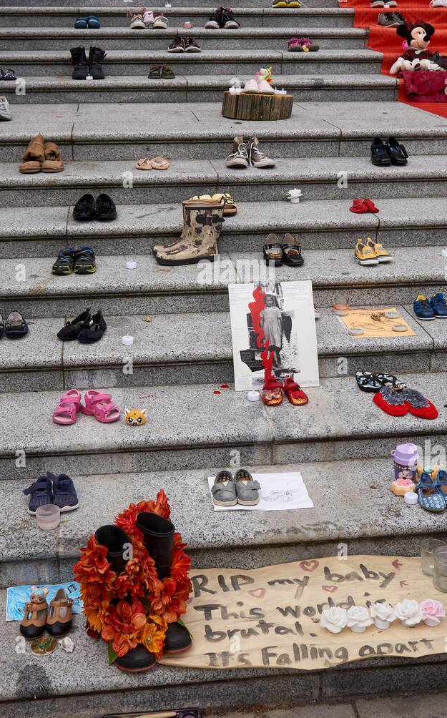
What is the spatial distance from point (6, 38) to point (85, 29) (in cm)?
68

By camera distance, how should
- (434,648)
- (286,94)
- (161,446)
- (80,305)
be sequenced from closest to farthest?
(434,648) → (161,446) → (80,305) → (286,94)

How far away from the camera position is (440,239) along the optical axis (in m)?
5.04

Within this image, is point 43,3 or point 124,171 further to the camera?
point 43,3

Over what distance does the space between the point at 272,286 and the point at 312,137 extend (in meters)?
1.89

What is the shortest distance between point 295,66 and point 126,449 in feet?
15.1

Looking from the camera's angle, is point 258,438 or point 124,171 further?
point 124,171

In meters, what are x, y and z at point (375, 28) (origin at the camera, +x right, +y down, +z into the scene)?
(1.41, -3.04, 7.55)

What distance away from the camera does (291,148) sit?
570 centimetres

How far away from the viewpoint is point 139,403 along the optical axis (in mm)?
4020

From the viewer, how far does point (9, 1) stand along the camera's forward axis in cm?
754

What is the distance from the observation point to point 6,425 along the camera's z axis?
380cm

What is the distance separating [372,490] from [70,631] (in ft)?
4.58

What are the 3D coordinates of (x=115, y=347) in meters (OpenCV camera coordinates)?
(-0.53, -0.06, 4.13)

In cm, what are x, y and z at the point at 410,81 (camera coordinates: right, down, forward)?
(154, -228, 675)

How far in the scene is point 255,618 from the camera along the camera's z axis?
128 inches

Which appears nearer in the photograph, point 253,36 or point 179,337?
point 179,337

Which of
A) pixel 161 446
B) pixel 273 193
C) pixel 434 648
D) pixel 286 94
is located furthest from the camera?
pixel 286 94

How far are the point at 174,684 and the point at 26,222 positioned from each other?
275cm

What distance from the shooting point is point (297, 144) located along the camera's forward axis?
224 inches

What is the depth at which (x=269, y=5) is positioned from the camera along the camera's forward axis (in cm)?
797

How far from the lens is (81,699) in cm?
305

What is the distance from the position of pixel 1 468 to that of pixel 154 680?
1177 millimetres
